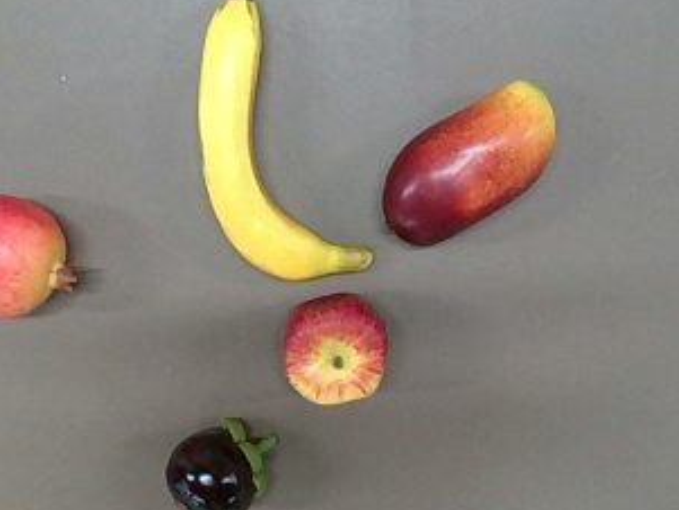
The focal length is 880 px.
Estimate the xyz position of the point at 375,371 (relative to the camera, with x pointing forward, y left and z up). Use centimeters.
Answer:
(53.0, -2.1, -7.0)

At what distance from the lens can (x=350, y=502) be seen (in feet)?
1.998

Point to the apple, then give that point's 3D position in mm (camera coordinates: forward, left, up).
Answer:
(337, 350), at (528, 2, -57)

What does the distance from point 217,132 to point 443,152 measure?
0.445 feet

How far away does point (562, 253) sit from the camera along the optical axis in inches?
22.76

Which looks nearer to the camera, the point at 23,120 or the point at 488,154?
the point at 488,154

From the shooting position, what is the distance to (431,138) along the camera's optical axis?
1.725ft

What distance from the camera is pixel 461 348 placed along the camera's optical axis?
0.590 metres

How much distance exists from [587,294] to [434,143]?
154mm

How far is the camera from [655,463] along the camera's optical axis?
0.604 m

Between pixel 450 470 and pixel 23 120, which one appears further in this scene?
pixel 450 470

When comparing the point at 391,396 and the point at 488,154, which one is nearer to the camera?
the point at 488,154

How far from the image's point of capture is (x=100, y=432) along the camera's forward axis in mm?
599

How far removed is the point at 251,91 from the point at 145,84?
0.075m

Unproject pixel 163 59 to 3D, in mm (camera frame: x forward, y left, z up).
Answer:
(553, 113, 125)

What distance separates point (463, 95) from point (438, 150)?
61 millimetres

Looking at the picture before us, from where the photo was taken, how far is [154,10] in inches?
21.54

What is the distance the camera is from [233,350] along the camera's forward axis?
1.933 ft
